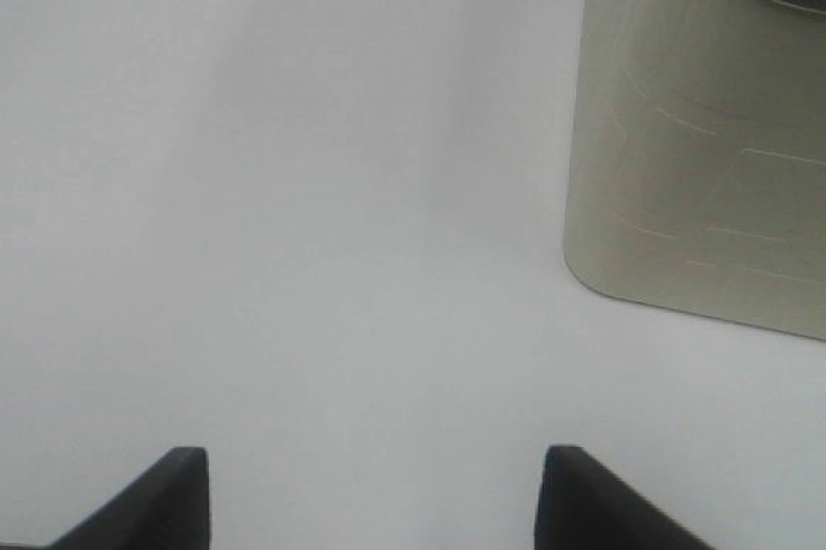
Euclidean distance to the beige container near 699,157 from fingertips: 0.23 metres.
